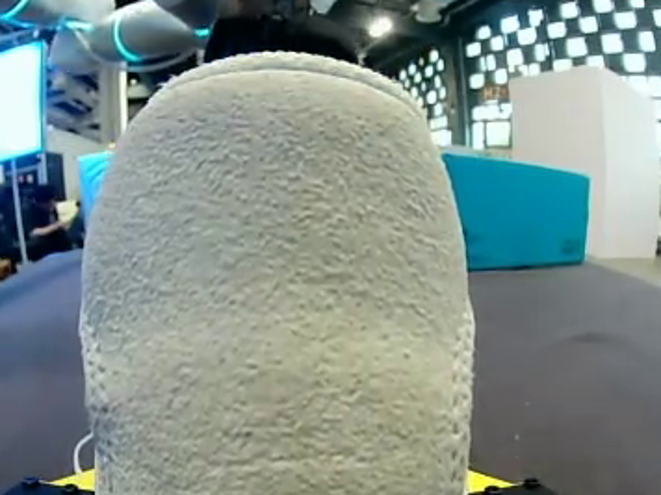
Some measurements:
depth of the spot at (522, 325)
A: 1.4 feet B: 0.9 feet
B
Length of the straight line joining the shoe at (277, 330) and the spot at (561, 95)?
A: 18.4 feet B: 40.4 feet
A
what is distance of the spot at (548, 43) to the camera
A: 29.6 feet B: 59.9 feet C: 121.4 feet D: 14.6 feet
D
